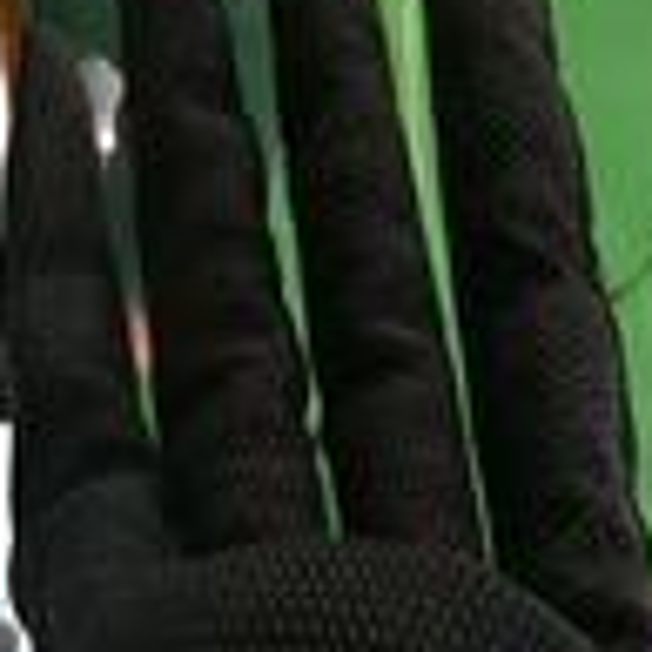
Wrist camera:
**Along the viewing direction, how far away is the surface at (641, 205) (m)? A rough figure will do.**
1.6

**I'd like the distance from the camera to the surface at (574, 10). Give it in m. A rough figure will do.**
1.5

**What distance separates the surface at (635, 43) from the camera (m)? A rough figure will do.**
1.5

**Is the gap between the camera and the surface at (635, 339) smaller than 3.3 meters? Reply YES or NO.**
YES.

